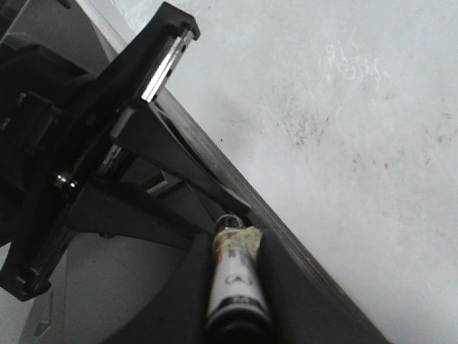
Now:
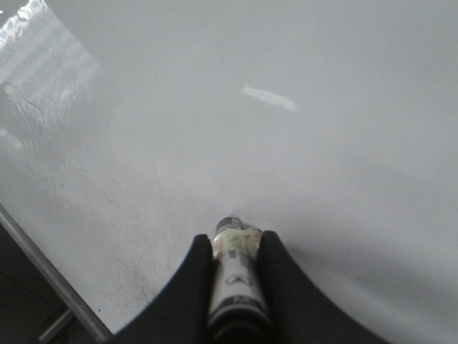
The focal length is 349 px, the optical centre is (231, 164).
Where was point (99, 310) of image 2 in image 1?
[218, 140]
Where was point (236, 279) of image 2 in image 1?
moved
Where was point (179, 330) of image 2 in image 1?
on the gripper
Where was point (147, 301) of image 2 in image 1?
[287, 124]
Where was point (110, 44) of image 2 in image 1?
out of view
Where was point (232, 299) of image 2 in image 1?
moved
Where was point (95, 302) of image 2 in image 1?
[215, 131]
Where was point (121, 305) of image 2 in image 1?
[249, 132]
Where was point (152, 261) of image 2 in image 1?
[308, 78]
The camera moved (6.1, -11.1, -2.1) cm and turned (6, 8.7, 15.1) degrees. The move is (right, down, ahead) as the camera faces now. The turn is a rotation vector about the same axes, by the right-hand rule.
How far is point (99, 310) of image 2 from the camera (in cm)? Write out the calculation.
Match in image 1: (218, 140)
Lens distortion: small
With the camera's turn undone = (218, 140) rotated by (-6, -8.7, -15.1) degrees = (164, 187)
Parallax in y = 187 - 310 = -123 px
Pixels from centre = 187 - 164 = 23 px
Depth = (focal length * move down - pixels from centre * move ahead) / parallax = (349 * (-11.1) - 23 * (-2.1)) / (-123) = (-3873.9 - (-48.3)) / (-123) = -3825.6 / (-123) = 31.1 cm
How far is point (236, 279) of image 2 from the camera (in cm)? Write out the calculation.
Match in image 1: it moved, so can't triangulate
Depth: about 9.0 cm
